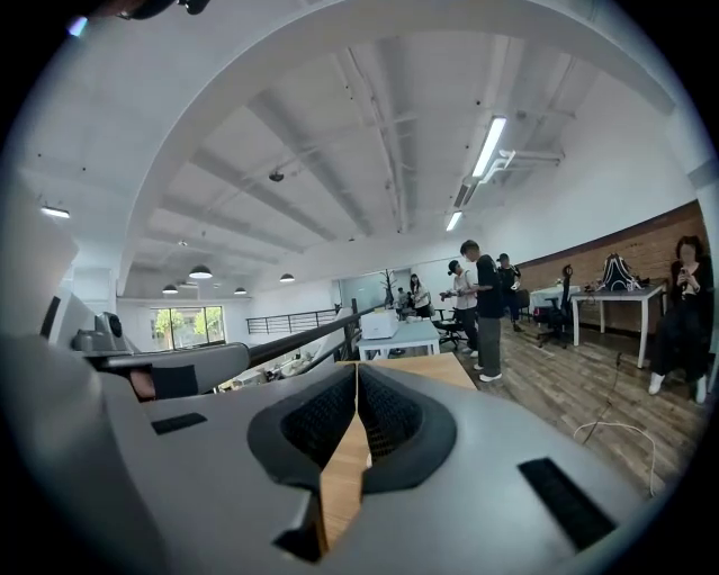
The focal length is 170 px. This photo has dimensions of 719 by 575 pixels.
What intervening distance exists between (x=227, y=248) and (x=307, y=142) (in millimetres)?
4757

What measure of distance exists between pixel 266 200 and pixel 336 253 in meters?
3.531

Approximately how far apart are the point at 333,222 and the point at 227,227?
3.032 m

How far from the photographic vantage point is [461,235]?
509.2cm

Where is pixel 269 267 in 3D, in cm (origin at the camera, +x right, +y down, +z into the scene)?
(-398.7, -88.7, 698.8)

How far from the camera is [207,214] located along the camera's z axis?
10.106 ft

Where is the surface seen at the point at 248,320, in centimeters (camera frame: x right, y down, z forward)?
(-516.3, 153.4, 701.6)

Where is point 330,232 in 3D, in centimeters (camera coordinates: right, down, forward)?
(-103.1, -194.0, 575.9)

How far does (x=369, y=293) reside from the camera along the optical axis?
6712mm

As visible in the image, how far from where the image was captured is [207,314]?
19.688ft

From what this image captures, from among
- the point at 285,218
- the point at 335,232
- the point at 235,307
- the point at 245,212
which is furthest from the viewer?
the point at 235,307

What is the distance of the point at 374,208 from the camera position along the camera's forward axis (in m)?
4.306

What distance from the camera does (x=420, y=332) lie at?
1700mm

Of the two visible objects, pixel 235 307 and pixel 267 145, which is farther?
pixel 235 307

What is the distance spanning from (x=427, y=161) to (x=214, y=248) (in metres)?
6.373

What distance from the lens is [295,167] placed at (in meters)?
2.429

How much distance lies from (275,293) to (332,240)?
337.2 cm

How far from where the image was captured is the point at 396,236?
5.902 metres

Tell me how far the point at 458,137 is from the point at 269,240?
216.16 inches

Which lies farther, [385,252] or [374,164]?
[385,252]

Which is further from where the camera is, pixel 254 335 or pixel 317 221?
pixel 254 335

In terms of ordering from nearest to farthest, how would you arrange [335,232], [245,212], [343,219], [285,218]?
[245,212]
[285,218]
[343,219]
[335,232]

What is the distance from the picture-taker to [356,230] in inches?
224.14
